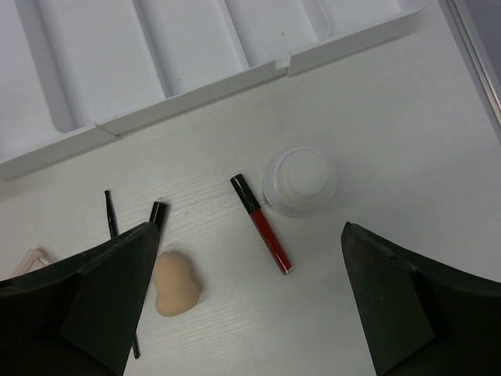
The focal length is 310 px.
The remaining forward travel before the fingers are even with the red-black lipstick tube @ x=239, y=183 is 4.4 inches.
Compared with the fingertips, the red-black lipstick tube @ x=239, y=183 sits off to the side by 0.4 inches left.
